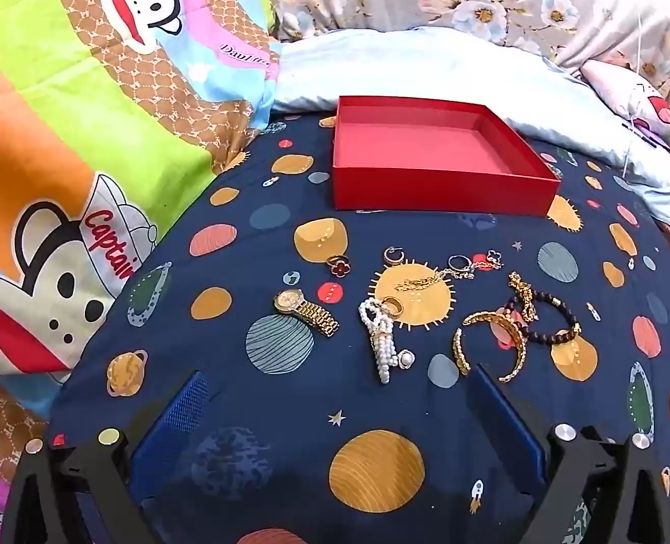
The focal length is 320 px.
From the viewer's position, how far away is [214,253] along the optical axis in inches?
10.76

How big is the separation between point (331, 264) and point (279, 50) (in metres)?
0.75

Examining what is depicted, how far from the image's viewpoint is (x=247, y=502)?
140 millimetres

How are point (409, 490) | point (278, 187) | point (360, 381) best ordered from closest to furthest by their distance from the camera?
point (409, 490), point (360, 381), point (278, 187)

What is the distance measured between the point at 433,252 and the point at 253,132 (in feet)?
1.18

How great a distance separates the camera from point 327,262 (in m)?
0.26

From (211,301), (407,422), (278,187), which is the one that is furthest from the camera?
(278,187)

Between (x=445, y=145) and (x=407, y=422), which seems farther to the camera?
(x=445, y=145)

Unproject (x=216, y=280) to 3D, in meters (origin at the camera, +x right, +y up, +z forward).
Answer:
(-0.100, -0.007, 0.253)

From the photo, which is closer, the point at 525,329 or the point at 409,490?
the point at 409,490

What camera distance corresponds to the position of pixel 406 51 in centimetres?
77.4

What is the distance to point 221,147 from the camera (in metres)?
0.39

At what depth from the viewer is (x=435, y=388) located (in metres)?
0.19

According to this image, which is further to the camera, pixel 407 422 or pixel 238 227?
pixel 238 227

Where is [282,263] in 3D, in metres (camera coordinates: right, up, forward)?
(-0.044, 0.007, 0.264)

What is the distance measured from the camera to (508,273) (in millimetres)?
249

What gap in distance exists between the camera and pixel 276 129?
0.47 m

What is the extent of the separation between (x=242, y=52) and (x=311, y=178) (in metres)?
0.43

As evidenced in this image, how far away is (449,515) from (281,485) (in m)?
0.10

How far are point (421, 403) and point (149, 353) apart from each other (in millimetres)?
198

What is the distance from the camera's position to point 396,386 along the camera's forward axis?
0.19m

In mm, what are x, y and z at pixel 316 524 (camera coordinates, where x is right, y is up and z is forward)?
(-10, -139, 132)

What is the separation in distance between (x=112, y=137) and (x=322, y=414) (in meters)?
0.32
